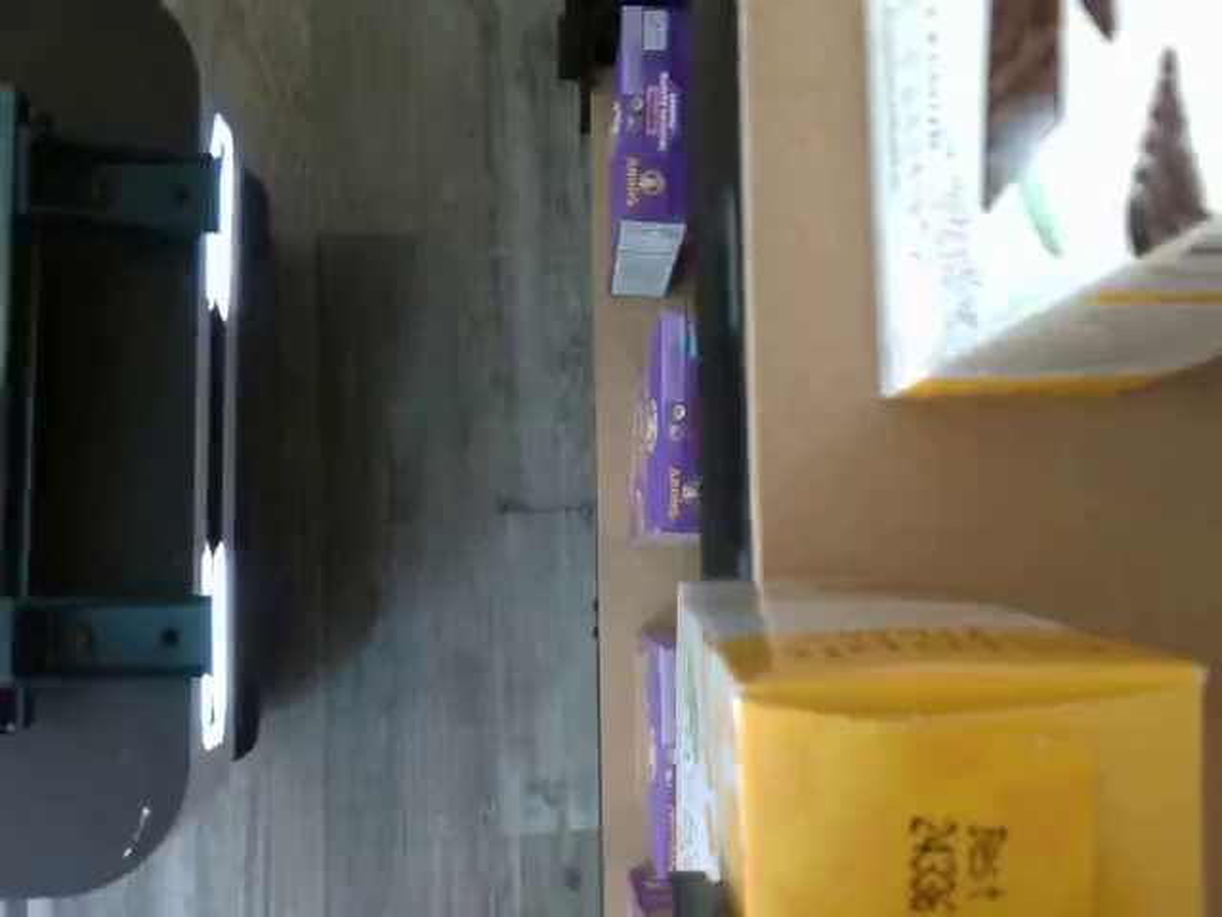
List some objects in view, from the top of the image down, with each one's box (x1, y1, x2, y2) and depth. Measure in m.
purple box: [609, 6, 689, 296]; 0.730 m
black metal frame: [0, 86, 220, 732]; 0.611 m
purple box: [630, 311, 701, 541]; 0.724 m
purple box: [638, 627, 676, 877]; 0.748 m

